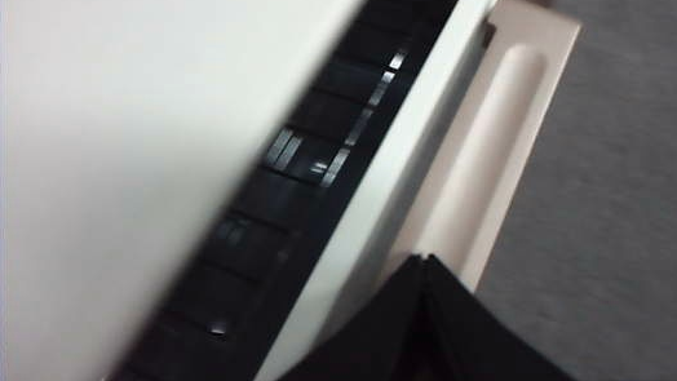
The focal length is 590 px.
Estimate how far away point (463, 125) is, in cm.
14.2
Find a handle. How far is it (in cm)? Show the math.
Pixel: (454, 221)
Endpoints: (446, 134), (523, 166)
Size in the image = √((523 - 446)² + (166 - 134)²) = 83 px
Real size ≈ 2.0 cm
Depth = focal length · real size / size in the image = 590 · 2.0 / 83 = 14.2 cm
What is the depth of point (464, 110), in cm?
14.3
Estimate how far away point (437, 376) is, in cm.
10.4
